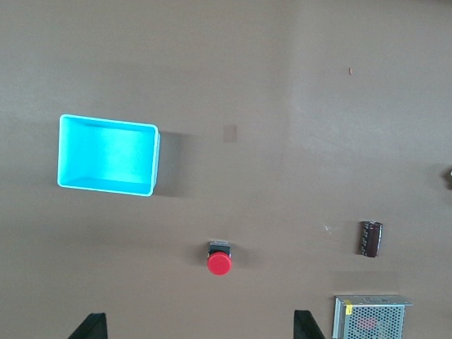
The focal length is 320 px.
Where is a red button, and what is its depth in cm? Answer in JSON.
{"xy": [218, 261], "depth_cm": 50.4}
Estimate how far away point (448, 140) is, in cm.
56.4
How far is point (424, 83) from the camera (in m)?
0.546
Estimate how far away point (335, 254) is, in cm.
58.9
